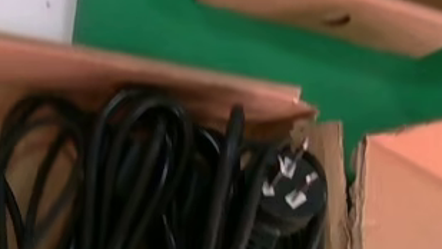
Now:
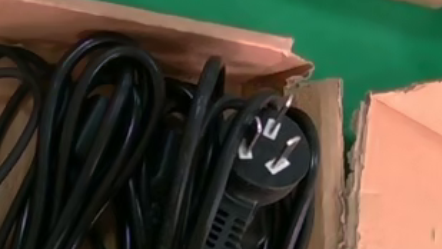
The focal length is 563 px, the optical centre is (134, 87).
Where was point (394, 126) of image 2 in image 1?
[387, 164]
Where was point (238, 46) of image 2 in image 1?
[254, 95]
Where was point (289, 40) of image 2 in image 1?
[297, 89]
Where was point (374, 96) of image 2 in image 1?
[369, 138]
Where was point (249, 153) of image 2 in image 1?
[271, 190]
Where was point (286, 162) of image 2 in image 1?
[304, 198]
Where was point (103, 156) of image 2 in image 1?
[143, 194]
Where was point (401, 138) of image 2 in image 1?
[394, 174]
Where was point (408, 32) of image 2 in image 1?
[394, 79]
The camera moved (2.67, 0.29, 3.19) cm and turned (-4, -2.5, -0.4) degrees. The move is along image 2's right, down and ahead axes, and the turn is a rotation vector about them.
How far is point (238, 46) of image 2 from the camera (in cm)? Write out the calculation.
In image 1: (254, 95)
Lens distortion: small
Without the rotation = (254, 95) rotated by (4, 2.5, 0.4) degrees = (280, 56)
Parallax in x = 280 - 238 = 42 px
Pixels from centre = 280 - 134 = 146 px
Depth = (focal length * move right - pixels from centre * move ahead) / parallax = (563 * 2.67 - 146 * 3.19) / 42 = (1503.21 - 465.74) / 42 = 1037.47 / 42 = 24.7 cm
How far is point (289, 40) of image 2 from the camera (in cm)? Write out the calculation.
In image 1: (297, 89)
Lens distortion: small
Without the rotation = (297, 89) rotated by (4, 2.5, 0.4) degrees = (324, 51)
Parallax in x = 324 - 289 = 35 px
Pixels from centre = 324 - 134 = 190 px
Depth = (focal length * move right - pixels from centre * move ahead) / parallax = (563 * 2.67 - 190 * 3.19) / 35 = (1503.21 - 606.1) / 35 = 897.11 / 35 = 25.6 cm
